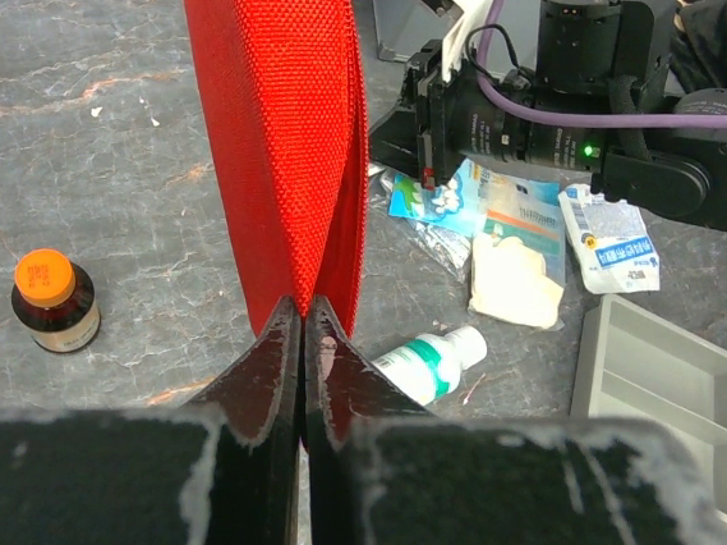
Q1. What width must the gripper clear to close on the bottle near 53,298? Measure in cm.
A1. 4.3

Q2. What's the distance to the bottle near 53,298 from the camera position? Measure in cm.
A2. 29.1

